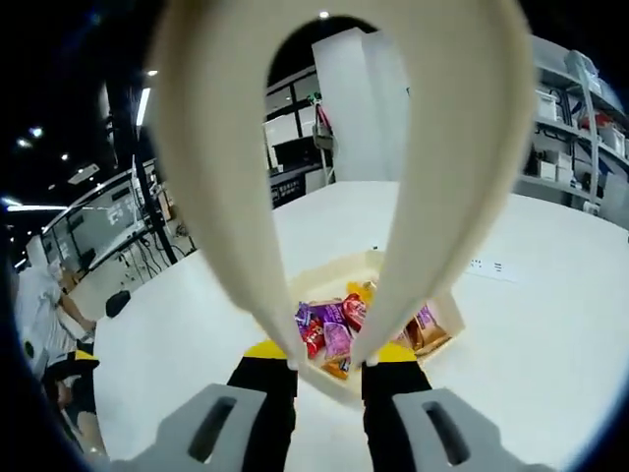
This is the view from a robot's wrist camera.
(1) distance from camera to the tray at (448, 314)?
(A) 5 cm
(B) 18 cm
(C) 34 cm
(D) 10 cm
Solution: B
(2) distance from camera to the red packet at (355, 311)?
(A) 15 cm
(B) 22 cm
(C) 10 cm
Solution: B
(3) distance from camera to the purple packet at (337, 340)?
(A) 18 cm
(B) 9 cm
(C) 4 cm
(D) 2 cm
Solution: A
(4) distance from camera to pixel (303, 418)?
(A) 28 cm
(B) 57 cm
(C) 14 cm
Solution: C
